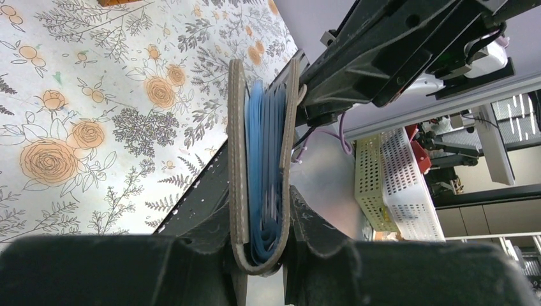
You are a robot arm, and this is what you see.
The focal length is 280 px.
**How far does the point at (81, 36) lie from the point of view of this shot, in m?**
Depth: 0.277 metres.

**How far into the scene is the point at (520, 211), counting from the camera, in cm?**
The point at (520, 211) sits about 420.1 centimetres away.

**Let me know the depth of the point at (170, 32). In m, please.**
Close to 0.379 metres.

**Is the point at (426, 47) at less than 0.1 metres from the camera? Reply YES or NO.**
NO.

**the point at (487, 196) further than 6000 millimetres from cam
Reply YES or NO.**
NO.

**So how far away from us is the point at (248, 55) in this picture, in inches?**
20.8 inches.

